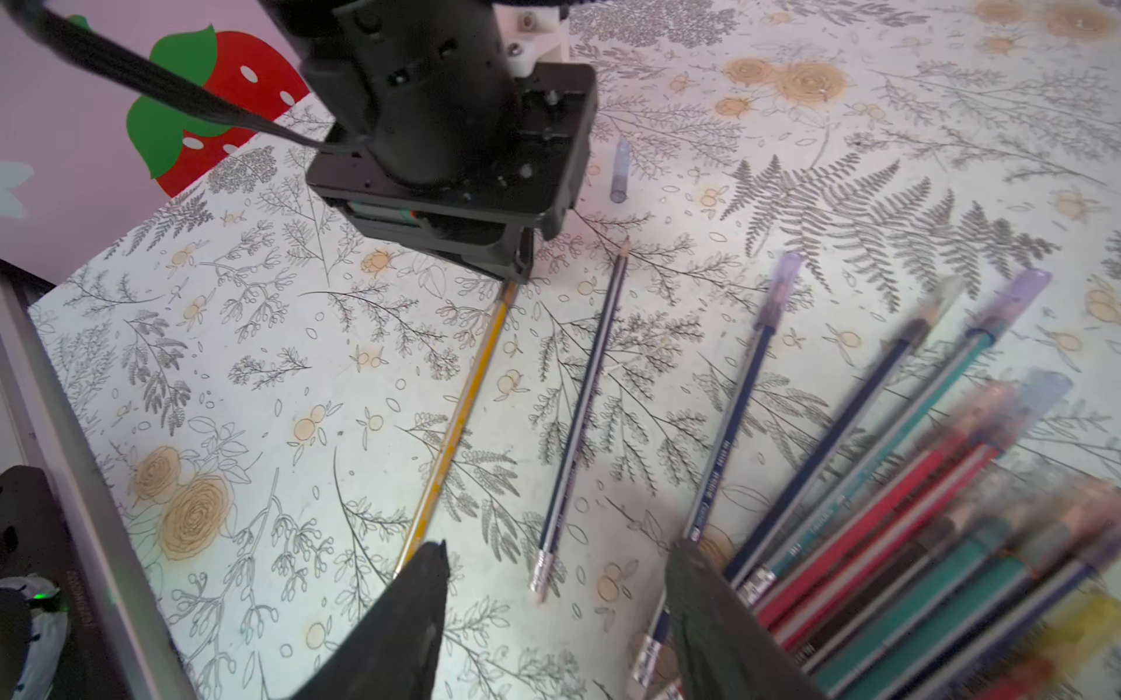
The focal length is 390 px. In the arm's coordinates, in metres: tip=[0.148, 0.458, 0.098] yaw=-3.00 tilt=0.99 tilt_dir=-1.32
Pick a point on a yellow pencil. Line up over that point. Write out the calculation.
Yellow pencil: at (445, 458)
Going straight down, the gripper lands at: (586, 576)
Gap right in the picture ≈ -0.069 m
Gap up in the picture ≈ 0.048 m
Picture right, in the arm's axes = (cos(yaw), sin(yaw)) = (cos(-3.00), sin(-3.00)) = (-0.990, -0.141)
Picture up, in the arm's axes = (-sin(yaw), cos(yaw)) = (0.141, -0.990)
Move = gap right * picture right + gap up * picture up = -0.069 * (-0.990, -0.141) + 0.048 * (0.141, -0.990) = (0.075, -0.038) m
New position = tip + move = (0.148, 0.458) + (0.075, -0.038) = (0.223, 0.420) m
Distance to move = sqrt(0.075^2 + (-0.038)^2) = 0.084 m
Already lined up (within 0.02 m)? 0.084 >= 0.02, so no
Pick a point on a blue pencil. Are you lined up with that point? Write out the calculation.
Blue pencil: at (784, 278)
Going straight down, the gripper lands at: (586, 576)
Gap right in the picture ≈ 0.107 m
Gap up in the picture ≈ 0.126 m
Picture right, in the arm's axes = (cos(yaw), sin(yaw)) = (cos(-3.00), sin(-3.00)) = (-0.990, -0.141)
Picture up, in the arm's axes = (-sin(yaw), cos(yaw)) = (0.141, -0.990)
Move = gap right * picture right + gap up * picture up = 0.107 * (-0.990, -0.141) + 0.126 * (0.141, -0.990) = (-0.088, -0.140) m
New position = tip + move = (0.148, 0.458) + (-0.088, -0.140) = (0.060, 0.318) m
Distance to move = sqrt((-0.088)^2 + (-0.140)^2) = 0.165 m
Lined up (within 0.02 m)? 0.165 >= 0.02, so no
